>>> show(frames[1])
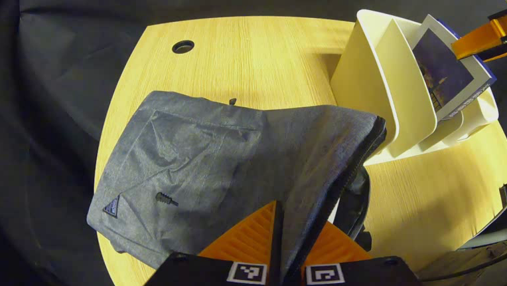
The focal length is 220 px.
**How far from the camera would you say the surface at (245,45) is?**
48.6 cm.

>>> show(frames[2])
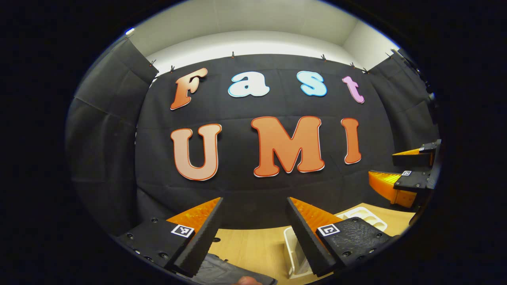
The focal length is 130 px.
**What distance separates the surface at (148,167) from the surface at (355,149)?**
134.3 cm.

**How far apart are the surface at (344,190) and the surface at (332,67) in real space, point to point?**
106.5 cm.

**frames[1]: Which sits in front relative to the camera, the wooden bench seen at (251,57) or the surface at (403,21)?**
The surface at (403,21).

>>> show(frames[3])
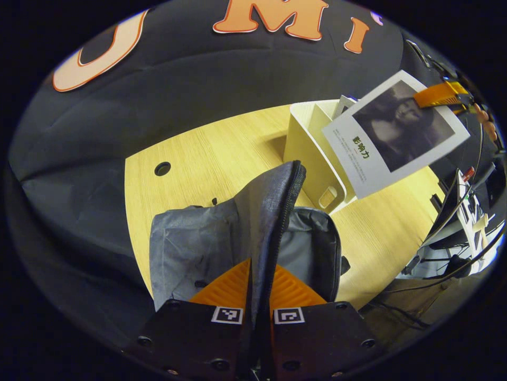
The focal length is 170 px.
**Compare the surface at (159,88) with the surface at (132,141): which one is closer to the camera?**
The surface at (159,88).

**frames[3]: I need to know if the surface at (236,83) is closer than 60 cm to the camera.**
Yes.

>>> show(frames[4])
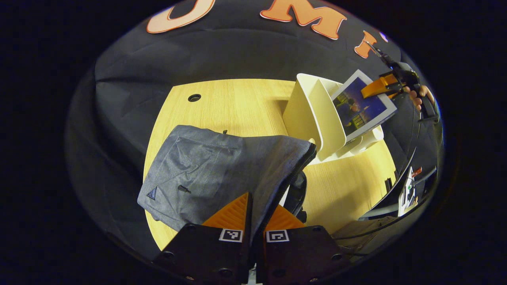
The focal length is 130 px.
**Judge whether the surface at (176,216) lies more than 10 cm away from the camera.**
Yes.

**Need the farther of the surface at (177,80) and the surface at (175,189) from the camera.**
The surface at (177,80).

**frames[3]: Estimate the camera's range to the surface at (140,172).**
47.7 cm.

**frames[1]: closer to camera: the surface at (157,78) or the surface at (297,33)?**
The surface at (157,78).

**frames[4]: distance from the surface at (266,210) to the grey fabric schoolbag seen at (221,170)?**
23.1 cm.

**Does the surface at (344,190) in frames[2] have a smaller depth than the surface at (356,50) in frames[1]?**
No.

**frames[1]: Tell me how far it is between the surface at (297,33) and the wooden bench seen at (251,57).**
17.6 cm.

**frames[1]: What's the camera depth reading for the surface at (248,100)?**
41.1 cm.

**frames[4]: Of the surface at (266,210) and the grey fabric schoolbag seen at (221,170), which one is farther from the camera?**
The grey fabric schoolbag seen at (221,170).

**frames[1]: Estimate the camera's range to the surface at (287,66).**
45.4 cm.

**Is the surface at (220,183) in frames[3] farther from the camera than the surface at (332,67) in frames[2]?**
No.

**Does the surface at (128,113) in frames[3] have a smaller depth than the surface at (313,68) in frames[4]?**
Yes.

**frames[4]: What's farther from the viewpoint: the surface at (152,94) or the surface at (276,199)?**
The surface at (152,94).

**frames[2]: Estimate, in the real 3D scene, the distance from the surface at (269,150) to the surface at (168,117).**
66.5 cm.

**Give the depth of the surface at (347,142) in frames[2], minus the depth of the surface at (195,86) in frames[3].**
22.4 cm.

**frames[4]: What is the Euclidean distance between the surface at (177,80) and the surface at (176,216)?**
63.3 cm.

